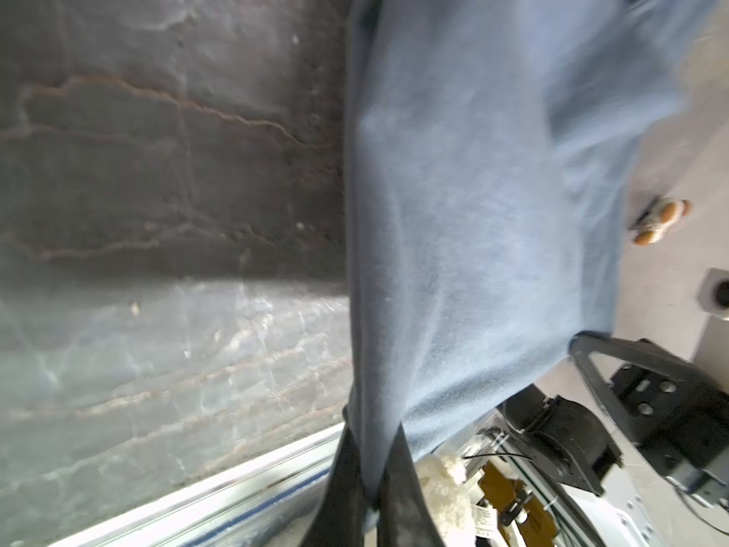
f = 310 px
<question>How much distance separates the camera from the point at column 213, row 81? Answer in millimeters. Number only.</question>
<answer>70</answer>
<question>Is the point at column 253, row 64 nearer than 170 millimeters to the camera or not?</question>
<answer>Yes</answer>
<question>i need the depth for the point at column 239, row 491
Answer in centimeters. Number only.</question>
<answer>19.2</answer>
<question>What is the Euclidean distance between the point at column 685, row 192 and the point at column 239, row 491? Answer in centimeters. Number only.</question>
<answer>78.8</answer>
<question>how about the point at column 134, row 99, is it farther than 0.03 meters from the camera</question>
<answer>Yes</answer>
